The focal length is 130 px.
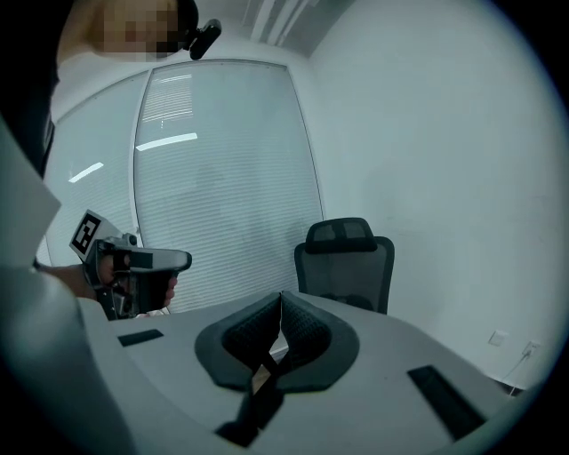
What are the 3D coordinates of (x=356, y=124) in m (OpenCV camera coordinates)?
(0.452, -0.619, 0.659)

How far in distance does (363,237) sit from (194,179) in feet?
2.945

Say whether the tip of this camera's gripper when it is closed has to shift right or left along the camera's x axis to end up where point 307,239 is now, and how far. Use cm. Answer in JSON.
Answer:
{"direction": "right", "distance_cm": 13.5}

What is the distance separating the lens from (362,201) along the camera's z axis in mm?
734

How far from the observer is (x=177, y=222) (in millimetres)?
584

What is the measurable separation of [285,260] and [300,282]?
0.526 feet

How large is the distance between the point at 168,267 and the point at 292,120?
106.1cm

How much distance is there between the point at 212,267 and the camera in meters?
0.659

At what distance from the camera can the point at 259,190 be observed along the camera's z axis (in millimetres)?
746

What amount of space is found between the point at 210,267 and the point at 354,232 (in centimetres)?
76.8

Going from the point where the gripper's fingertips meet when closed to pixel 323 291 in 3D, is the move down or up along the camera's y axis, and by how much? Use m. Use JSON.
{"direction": "down", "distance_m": 0.298}

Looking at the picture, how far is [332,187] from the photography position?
2.875 ft

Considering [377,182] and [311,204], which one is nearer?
[377,182]

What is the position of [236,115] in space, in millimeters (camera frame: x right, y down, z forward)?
(-284, -677, 670)

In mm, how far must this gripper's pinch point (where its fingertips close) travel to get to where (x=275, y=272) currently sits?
731

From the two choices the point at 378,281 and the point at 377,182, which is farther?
the point at 377,182

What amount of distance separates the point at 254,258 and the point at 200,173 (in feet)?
1.807

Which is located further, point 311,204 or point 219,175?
point 311,204

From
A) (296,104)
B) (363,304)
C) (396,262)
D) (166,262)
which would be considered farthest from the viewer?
(296,104)

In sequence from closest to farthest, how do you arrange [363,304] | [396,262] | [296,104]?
[363,304] < [396,262] < [296,104]

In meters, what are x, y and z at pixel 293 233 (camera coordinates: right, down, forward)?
(0.067, 0.054, 0.836)

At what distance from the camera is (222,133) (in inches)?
25.53

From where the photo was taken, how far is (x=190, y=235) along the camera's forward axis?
612 millimetres

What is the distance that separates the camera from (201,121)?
594 millimetres

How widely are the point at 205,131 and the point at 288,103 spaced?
628 mm

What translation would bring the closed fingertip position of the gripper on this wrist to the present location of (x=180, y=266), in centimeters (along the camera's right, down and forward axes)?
(-12.2, -0.1, 3.4)

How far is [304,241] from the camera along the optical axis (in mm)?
866
